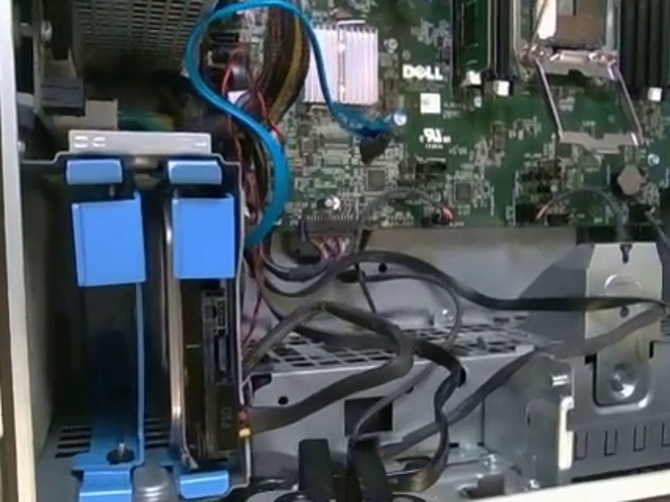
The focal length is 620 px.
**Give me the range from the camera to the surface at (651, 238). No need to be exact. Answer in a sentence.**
Its depth is about 444 mm.

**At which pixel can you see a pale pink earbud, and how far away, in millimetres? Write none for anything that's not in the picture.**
none

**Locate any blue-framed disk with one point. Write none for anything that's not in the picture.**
(204, 344)

